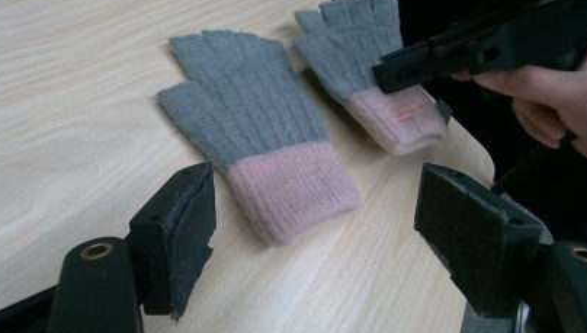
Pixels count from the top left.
| camera-to-worktop near (x=61, y=83) distance | 6.6 in |
| depth at the spot at (x=391, y=269) | 8.3 in |
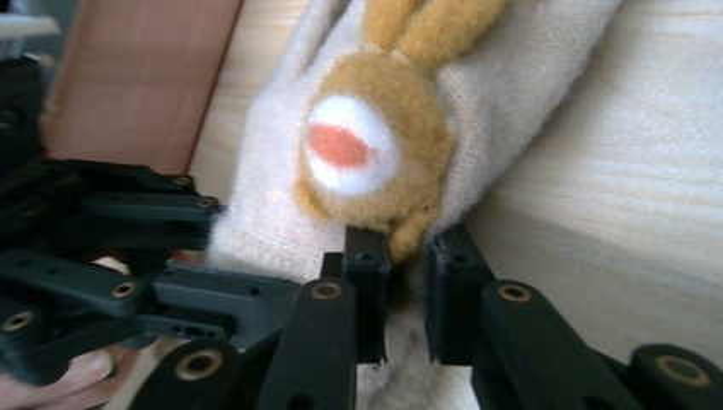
| camera-to-spot at (x=181, y=316) distance | 4.1 in |
| depth at the spot at (x=113, y=180) | 5.9 in |
